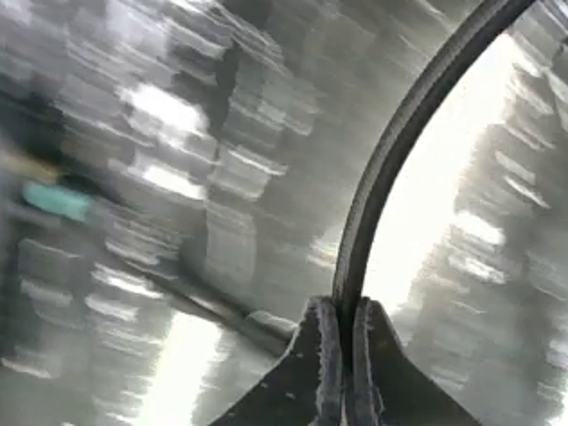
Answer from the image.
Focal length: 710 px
1. Checking: how far is the surface at (450, 417) from my camera right now?
82 mm.
2. Is it the case that the surface at (423, 173) is closer to the camera than the surface at (9, 410)?
Yes.
3. Tell me the distance from the viewpoint to the surface at (502, 250).
212 mm.
